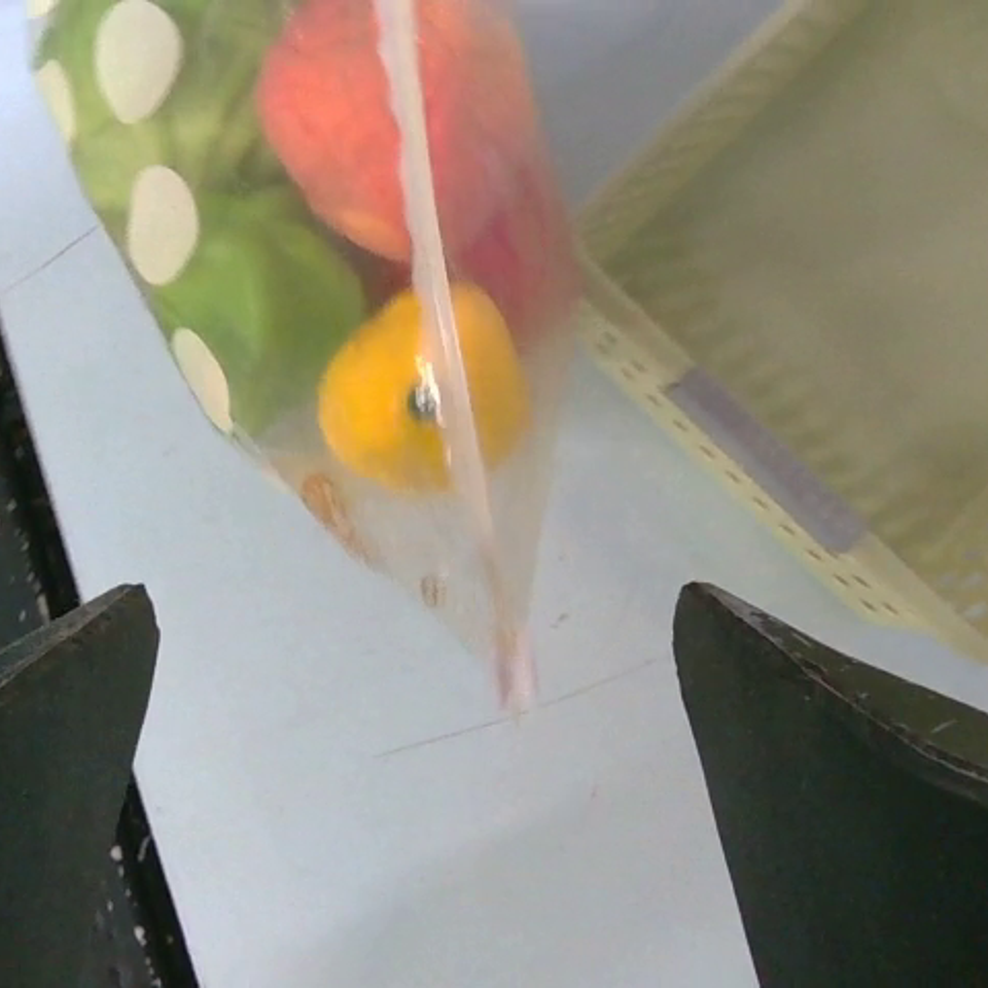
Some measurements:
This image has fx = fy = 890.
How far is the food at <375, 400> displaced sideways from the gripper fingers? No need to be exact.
8 mm left
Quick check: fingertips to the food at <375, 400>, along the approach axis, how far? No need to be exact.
53 mm
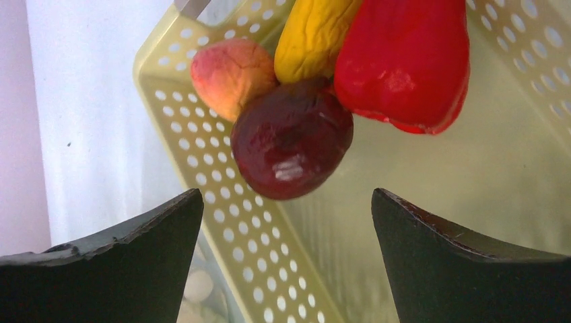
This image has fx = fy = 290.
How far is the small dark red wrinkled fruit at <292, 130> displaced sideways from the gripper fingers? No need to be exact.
3 mm right
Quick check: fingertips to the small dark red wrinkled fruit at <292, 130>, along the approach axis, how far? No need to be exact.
43 mm
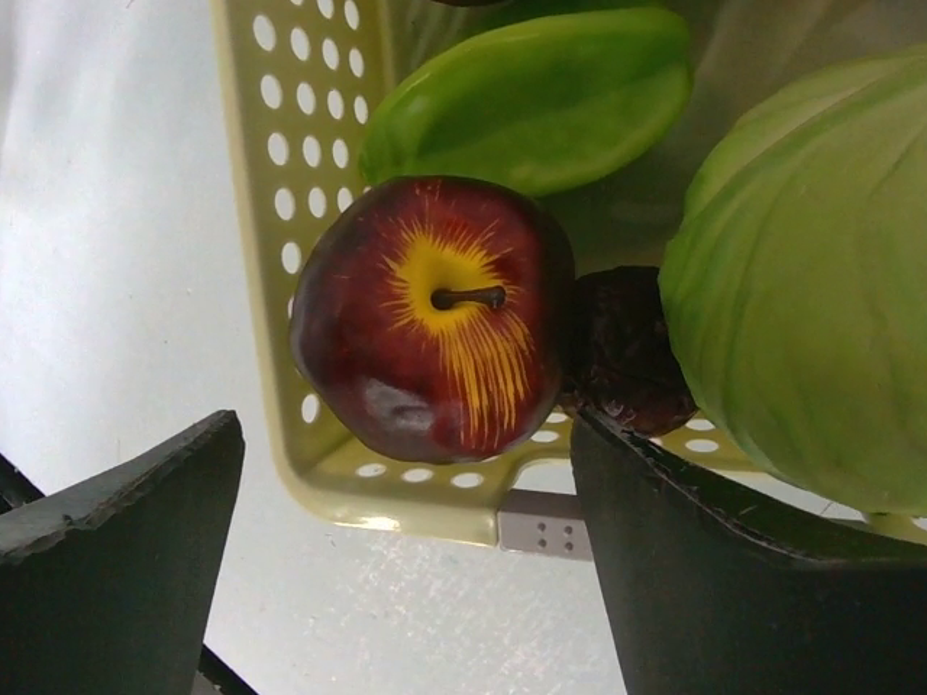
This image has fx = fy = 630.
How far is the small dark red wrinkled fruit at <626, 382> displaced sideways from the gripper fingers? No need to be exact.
61 mm right
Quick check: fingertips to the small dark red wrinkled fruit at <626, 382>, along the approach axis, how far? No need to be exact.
21 mm
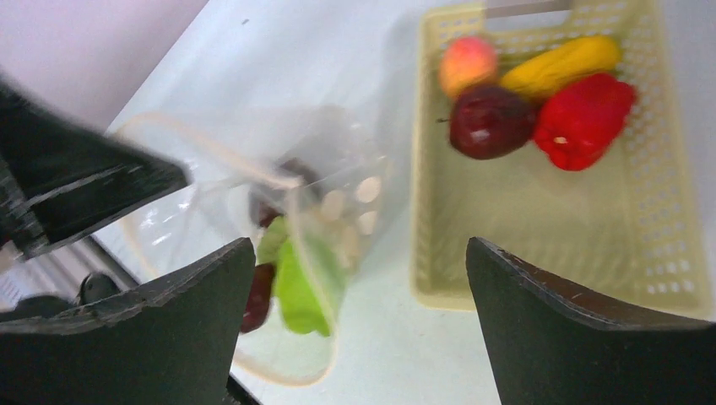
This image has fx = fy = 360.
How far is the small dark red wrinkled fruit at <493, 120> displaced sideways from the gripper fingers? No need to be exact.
124 mm right
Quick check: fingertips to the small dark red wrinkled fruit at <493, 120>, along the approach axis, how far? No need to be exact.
193 mm
